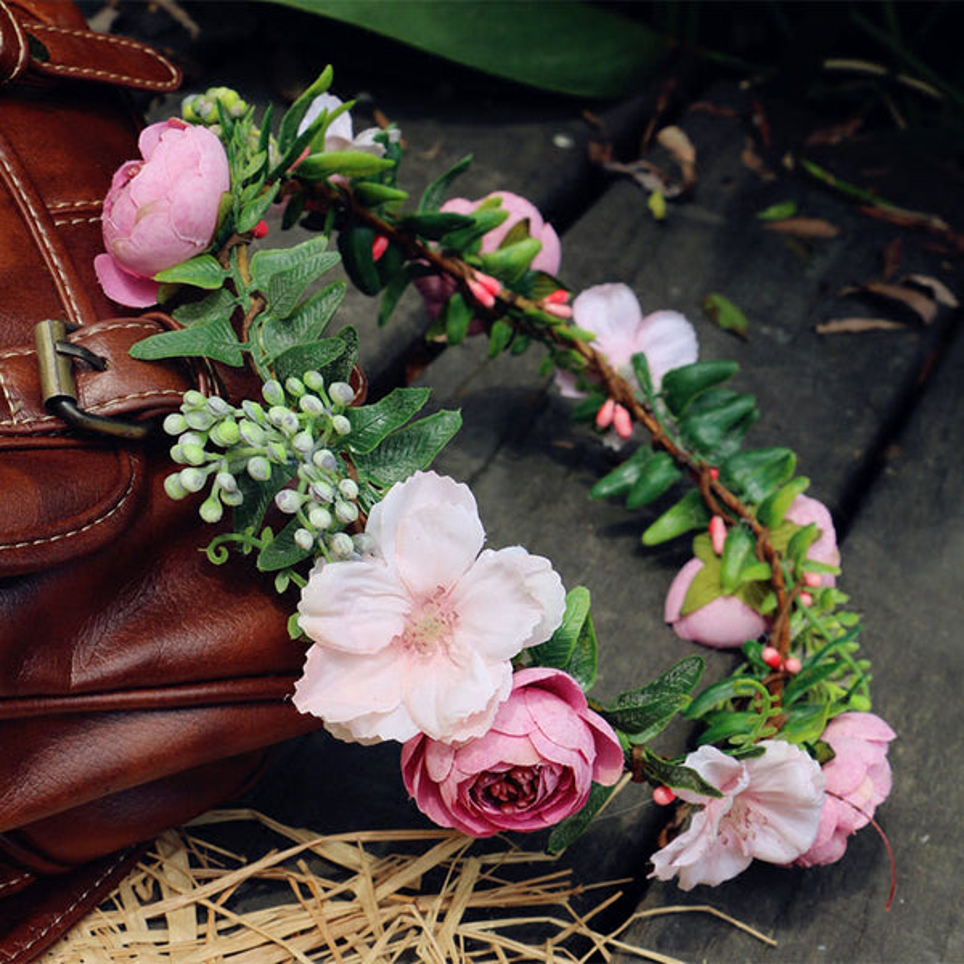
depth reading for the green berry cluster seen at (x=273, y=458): 32.7 cm
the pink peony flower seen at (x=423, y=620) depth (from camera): 33.8 cm
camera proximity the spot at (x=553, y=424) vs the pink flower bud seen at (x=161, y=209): The pink flower bud seen at (x=161, y=209)
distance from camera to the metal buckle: 32.9 cm
